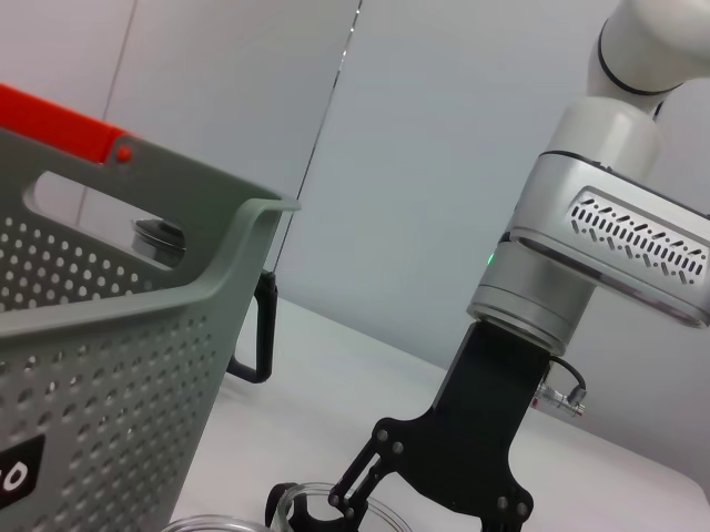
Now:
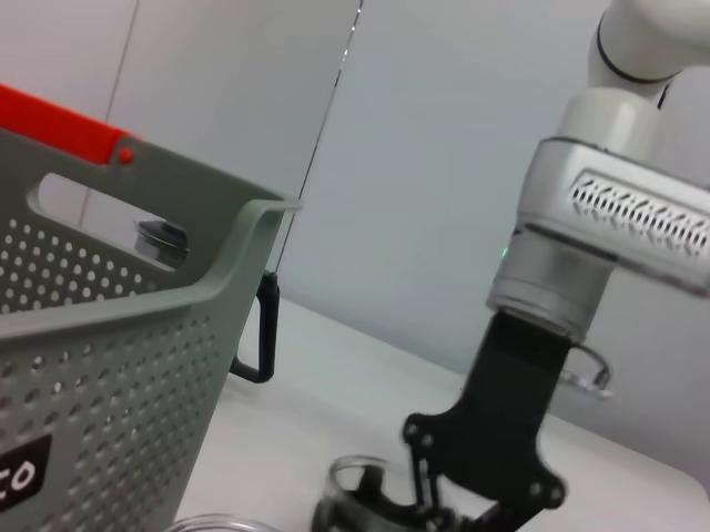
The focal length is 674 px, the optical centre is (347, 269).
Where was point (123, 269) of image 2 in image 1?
[120, 268]
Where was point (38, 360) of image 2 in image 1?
[32, 360]
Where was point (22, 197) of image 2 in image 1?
[19, 196]
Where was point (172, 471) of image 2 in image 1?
[168, 472]
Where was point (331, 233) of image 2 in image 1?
[329, 233]
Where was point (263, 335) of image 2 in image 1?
[260, 335]
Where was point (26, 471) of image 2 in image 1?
[18, 472]
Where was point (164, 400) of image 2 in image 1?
[160, 400]
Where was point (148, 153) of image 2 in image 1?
[145, 151]
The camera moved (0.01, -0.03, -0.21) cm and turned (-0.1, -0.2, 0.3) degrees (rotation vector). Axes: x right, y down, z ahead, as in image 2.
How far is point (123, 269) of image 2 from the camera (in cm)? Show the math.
In image 1: (120, 268)
Lens distortion: small
With the camera's turn undone = (120, 268) rotated by (0.1, 0.2, -0.3) degrees = (123, 268)
Shift in y = 268 - 269 = -1 px, too small to triangulate
Depth ≈ 38.8 cm
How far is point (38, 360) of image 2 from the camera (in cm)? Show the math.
In image 1: (32, 360)
Lens distortion: small
With the camera's turn undone = (32, 360) rotated by (0.1, 0.2, -0.3) degrees = (35, 360)
Shift in x = 35 - 38 = -3 px, too small to triangulate
Depth ≈ 19.2 cm
